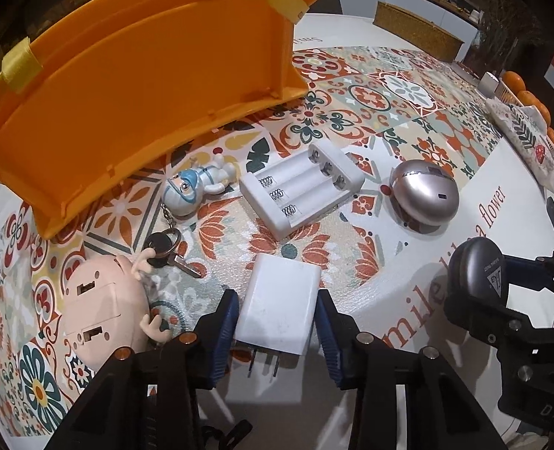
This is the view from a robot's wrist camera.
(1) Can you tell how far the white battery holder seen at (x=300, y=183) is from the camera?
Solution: Approx. 15.2 cm.
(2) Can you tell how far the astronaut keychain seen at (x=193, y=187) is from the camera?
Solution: Approx. 13.1 cm.
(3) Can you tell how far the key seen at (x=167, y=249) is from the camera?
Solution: Approx. 13.1 cm.
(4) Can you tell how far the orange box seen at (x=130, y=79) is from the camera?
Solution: Approx. 9.8 cm.
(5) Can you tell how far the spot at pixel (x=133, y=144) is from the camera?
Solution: Approx. 14.5 cm.
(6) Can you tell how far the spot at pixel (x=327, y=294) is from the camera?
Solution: Approx. 11.1 cm.
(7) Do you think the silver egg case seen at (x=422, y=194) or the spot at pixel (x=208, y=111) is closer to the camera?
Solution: The silver egg case seen at (x=422, y=194).
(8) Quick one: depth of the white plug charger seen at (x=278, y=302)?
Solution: Approx. 10.4 cm.
